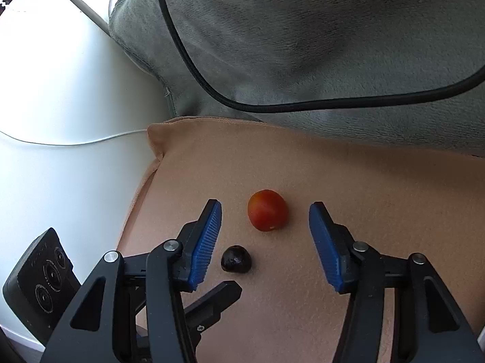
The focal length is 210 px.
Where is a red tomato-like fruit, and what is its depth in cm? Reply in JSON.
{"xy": [268, 208], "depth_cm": 15.0}
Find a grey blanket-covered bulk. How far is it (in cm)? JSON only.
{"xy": [277, 19], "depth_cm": 8.6}
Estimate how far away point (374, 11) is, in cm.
6.1
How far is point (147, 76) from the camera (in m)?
0.261
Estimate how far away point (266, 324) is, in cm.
12.3
